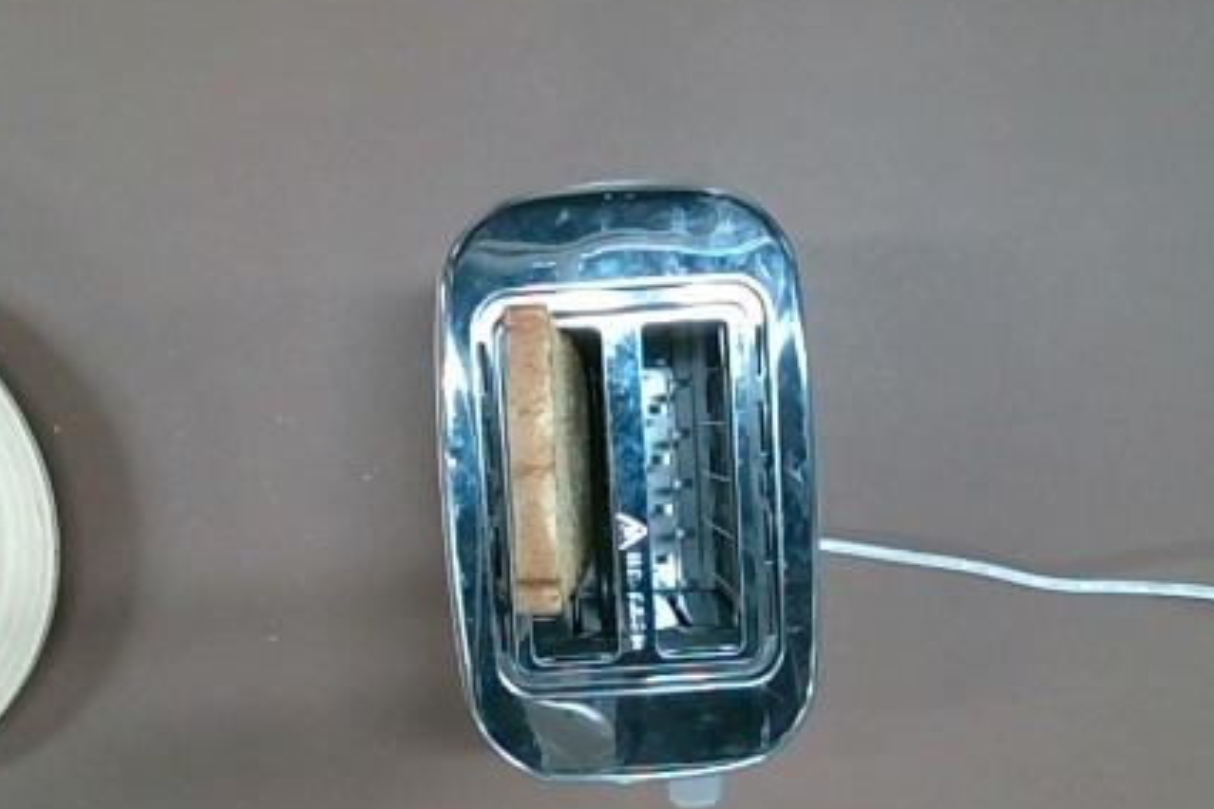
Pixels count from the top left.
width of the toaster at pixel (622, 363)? 15.4 cm
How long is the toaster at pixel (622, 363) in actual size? 24.7 cm
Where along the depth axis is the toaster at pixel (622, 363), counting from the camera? 45.1 cm
